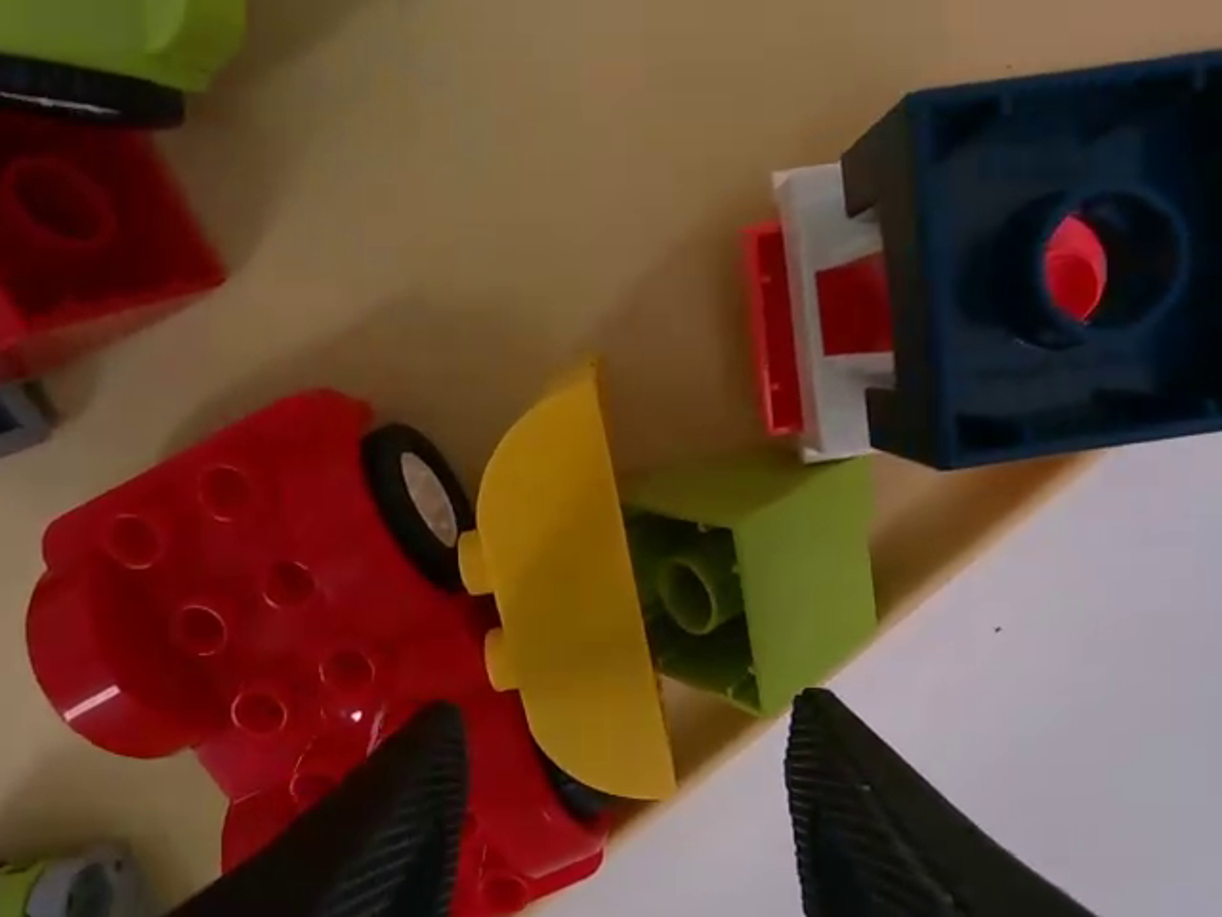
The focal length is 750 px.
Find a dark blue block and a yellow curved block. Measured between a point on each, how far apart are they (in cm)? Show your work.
Dark blue block: pixel (927, 287), depth ≈ 6.6 cm
Yellow curved block: pixel (575, 612), depth ≈ 10.5 cm
Offset across the image ≈ 5.0 cm
Depth offset = 10.5 − 6.6 = 3.9 cm
Straight-line distance = √(offset across the image² + depth offset²) = √(5.0² + 3.9²) = 6.3 cm
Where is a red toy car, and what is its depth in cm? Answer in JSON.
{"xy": [289, 595], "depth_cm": 10.9}
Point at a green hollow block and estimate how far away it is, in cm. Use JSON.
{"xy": [812, 575], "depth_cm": 11.2}
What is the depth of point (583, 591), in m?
0.104
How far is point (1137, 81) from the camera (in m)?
0.062
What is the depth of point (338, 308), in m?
0.124
